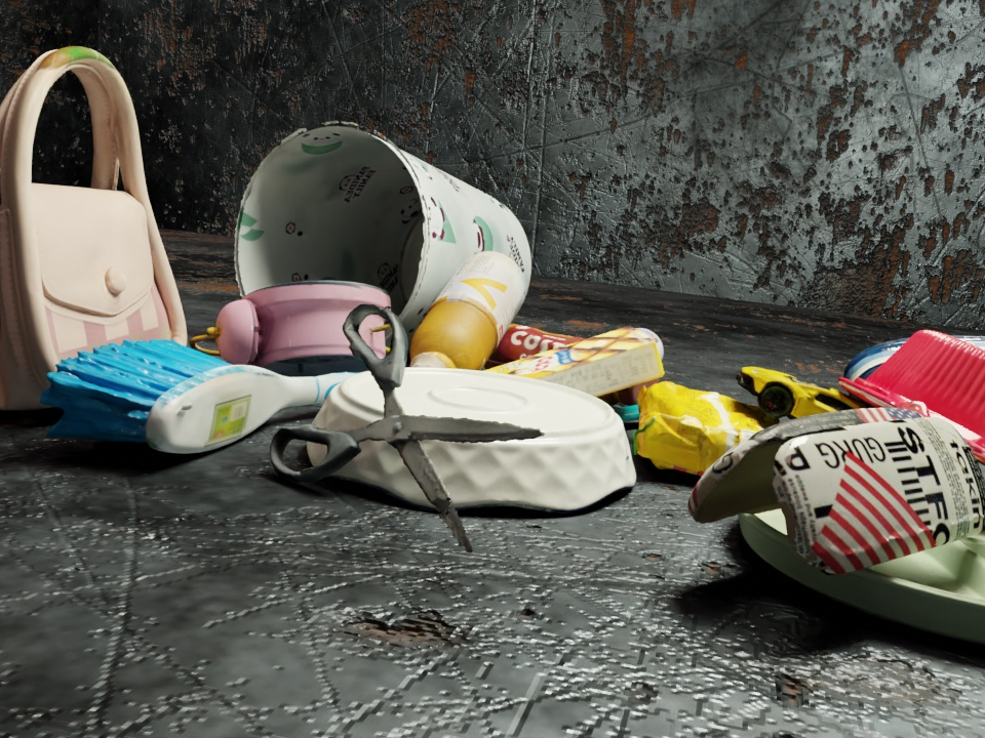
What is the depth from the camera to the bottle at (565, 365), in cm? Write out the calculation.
Edge pixels: (492, 371), (650, 330)
Actual size across the view ≈ 14.8 cm
Size in pixels = sqrt((650 - 492)^2 + (371 - 330)^2) = 163 px
Focal length ≈ 940 px
Distance from the camera = focal length * actual size / size in pixels = 940 * 14.8 / 163 = 85.3 cm
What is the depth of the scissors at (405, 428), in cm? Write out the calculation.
Edge pixels: (275, 432), (471, 549)
Actual size across the view ≈ 12.1 cm
Size in pixels = sqrt((471 - 275)^2 + (549 - 432)^2) = 228 px
Distance from the camera = focal length * actual size / size in pixels = 940 * 12.1 / 228 = 49.9 cm
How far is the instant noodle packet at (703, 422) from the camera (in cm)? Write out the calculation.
Edge pixels: (640, 392), (773, 422)
Actual size across the view ≈ 9.5 cm
Size in pixels = sqrt((773 - 640)^2 + (422 - 392)^2) = 136 px
Distance from the camera = focal length * actual size / size in pixels = 940 * 9.5 / 136 = 65.7 cm
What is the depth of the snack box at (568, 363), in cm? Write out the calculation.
Edge pixels: (499, 372), (648, 329)
Actual size across the view ≈ 12.3 cm
Size in pixels = sqrt((648 - 499)^2 + (372 - 329)^2) = 155 px
Distance from the camera = focal length * actual size / size in pixels = 940 * 12.3 / 155 = 74.6 cm
